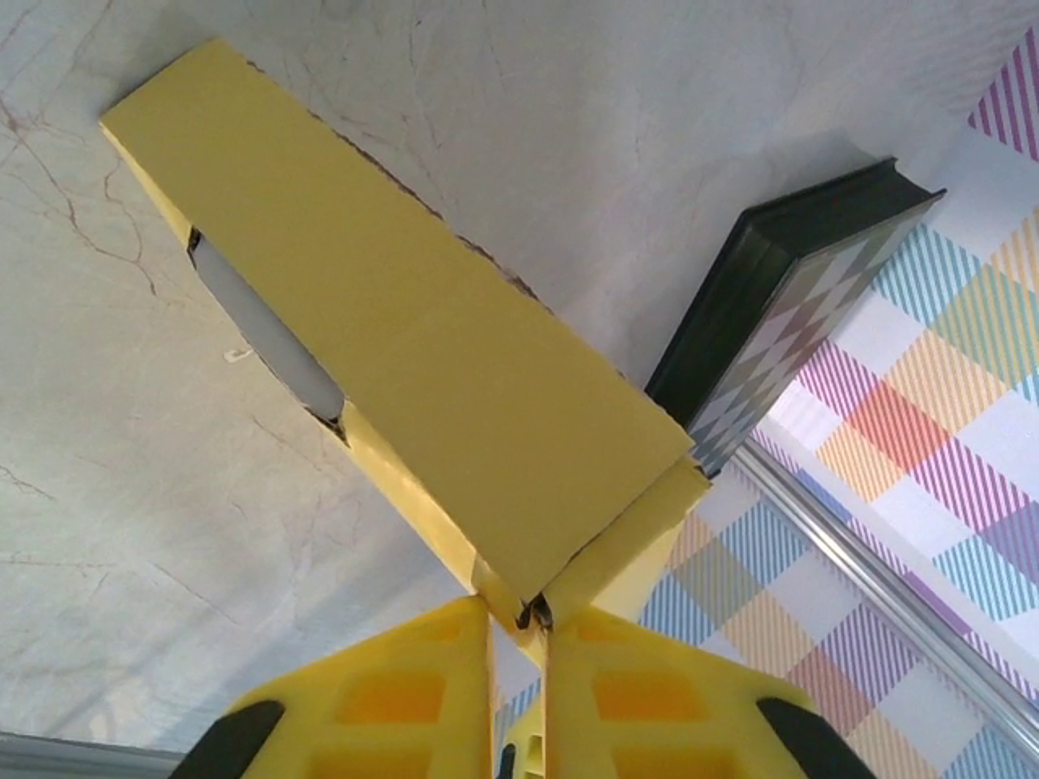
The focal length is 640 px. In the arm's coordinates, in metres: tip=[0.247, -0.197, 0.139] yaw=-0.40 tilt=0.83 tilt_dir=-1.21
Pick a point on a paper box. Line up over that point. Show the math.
Paper box: pixel (422, 341)
Where the gripper would land: (466, 565)
Gap right in the picture ~ 0.012 m, after correcting for the viewing angle (in raw pixels, the point is left of the landing spot)
Gap up in the picture ~ 0.019 m
Picture right, in the arm's axes = (cos(yaw), sin(yaw)) = (cos(-0.40), sin(-0.40)) = (0.921, -0.389)
Picture up, in the arm's axes = (-sin(yaw), cos(yaw)) = (0.389, 0.921)
Move = gap right * picture right + gap up * picture up = 0.012 * (0.921, -0.389) + 0.019 * (0.389, 0.921) = (0.018, 0.013) m
Target = tip + move = (0.247, -0.197) + (0.018, 0.013) = (0.265, -0.184) m
Distance to move = sqrt(0.018**2 + 0.013**2) = 0.022 m
Lined up before moving (within 0.02 m)? 0.022 >= 0.02, so no
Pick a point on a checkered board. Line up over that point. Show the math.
Checkered board: pixel (796, 309)
Where the gripper would land: (466, 565)
Gap right in the picture ~ 0.291 m
Gap up in the picture ~ -0.223 m, after correcting for the viewing angle (in raw pixels, the point is above the landing spot)
Picture right, in the arm's axes = (cos(yaw), sin(yaw)) = (cos(-0.40), sin(-0.40)) = (0.921, -0.389)
Picture up, in the arm's axes = (-sin(yaw), cos(yaw)) = (0.389, 0.921)
Move = gap right * picture right + gap up * picture up = 0.291 * (0.921, -0.389) + (-0.223) * (0.389, 0.921) = (0.181, -0.319) m
Target = tip + move = (0.247, -0.197) + (0.181, -0.319) = (0.428, -0.516) m
Distance to move = sqrt(0.181**2 + (-0.319)**2) = 0.367 m
Lined up before moving (within 0.02 m)? 0.367 >= 0.02, so no
